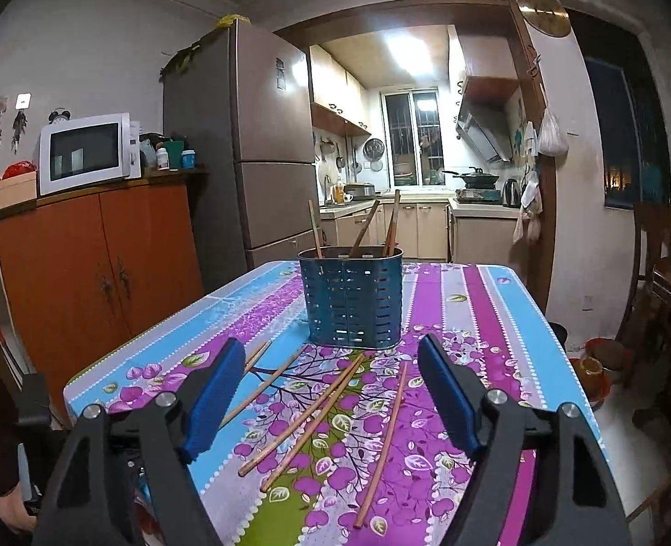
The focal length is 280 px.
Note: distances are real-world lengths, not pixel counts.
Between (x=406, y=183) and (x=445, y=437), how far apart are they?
3.681m

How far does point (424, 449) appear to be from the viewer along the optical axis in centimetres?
22.4

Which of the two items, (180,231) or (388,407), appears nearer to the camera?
(388,407)

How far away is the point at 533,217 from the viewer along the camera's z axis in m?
1.232

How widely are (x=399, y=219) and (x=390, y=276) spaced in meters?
2.940

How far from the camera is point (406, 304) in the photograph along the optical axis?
542 mm

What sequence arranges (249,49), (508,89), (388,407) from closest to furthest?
(388,407) < (249,49) < (508,89)

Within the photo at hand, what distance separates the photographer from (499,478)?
0.044 m

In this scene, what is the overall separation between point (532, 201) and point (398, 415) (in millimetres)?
1475

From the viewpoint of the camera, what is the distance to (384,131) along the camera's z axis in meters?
3.349

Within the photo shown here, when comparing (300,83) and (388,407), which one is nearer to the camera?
(388,407)

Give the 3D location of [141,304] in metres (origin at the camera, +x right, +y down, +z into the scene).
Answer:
(-0.713, 0.118, 0.851)

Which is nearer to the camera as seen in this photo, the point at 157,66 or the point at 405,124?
the point at 157,66

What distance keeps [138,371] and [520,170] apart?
2.281m

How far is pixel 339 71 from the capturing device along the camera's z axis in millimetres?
2304

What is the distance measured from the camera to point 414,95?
3095 millimetres

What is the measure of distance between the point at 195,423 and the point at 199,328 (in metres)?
0.502

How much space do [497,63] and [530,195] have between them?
0.888 metres

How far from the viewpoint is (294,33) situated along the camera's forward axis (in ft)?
4.369

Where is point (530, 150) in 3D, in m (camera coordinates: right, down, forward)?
(1.071, -0.665, 1.157)

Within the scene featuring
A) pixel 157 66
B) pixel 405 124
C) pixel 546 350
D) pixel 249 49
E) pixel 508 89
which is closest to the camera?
pixel 546 350

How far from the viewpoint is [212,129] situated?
0.997 meters

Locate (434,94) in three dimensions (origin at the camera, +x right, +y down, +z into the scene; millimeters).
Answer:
(1321, -2352, 2999)
